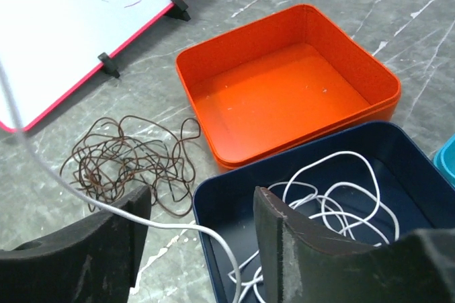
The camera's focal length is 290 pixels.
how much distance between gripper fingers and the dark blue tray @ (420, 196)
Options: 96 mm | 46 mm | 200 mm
200 mm
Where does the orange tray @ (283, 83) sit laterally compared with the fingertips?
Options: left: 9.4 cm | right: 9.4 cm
right: 9.4 cm
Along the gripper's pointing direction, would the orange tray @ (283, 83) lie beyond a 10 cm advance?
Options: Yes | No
Yes
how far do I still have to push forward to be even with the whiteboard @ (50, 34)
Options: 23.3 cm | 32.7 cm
32.7 cm
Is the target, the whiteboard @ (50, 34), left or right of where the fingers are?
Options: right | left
left
